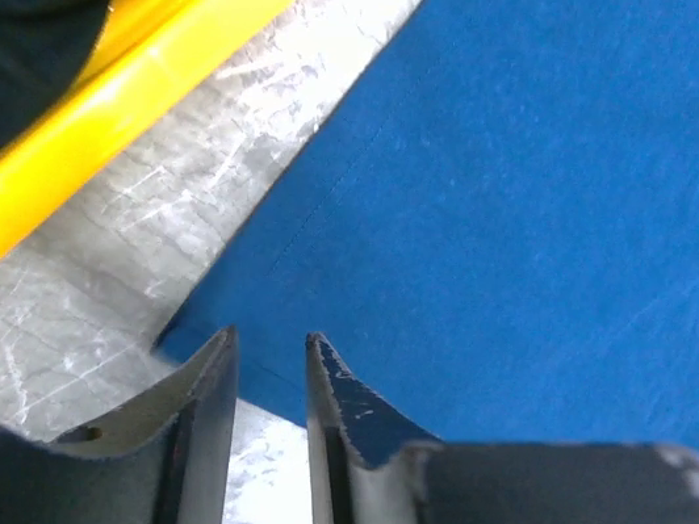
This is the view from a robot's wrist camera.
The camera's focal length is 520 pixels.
[request] How far to the left or right of where the gripper is pointing is the blue cloth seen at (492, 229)? [cm]
[reply] right by 9.7
[request] how much further does the gripper need to advance to be level with the blue cloth
[cm]
[reply] 9.0
